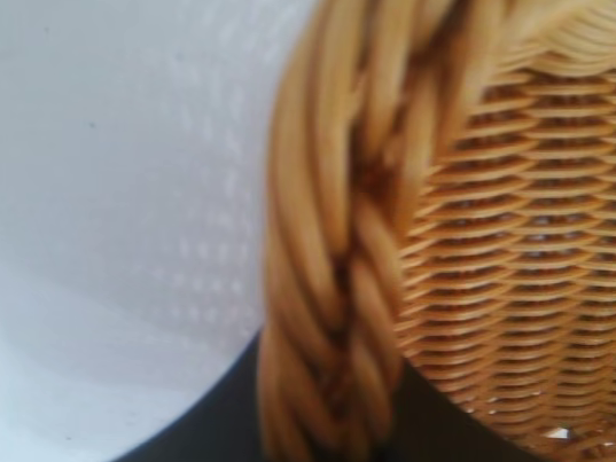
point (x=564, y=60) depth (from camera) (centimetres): 14.2
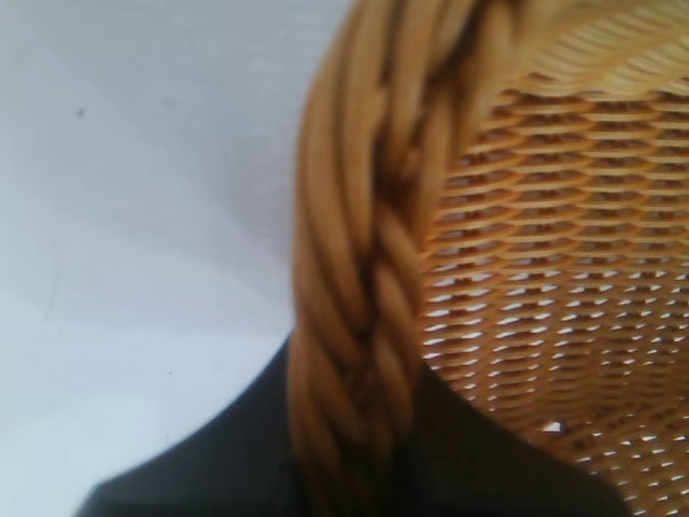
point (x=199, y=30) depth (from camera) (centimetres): 17.5
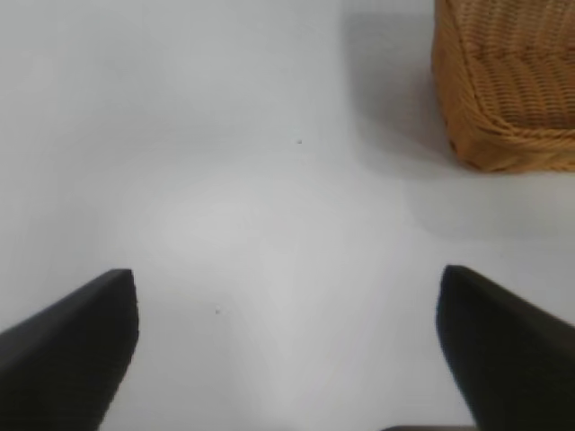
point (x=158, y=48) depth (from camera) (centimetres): 45.7
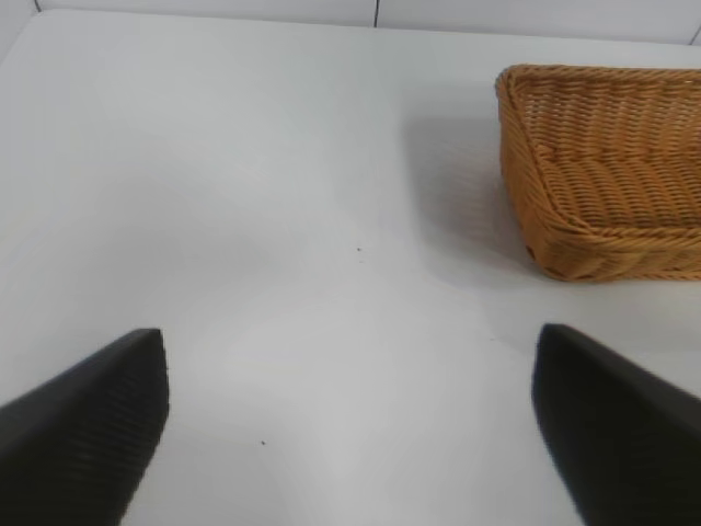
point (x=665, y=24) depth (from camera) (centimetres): 68.0
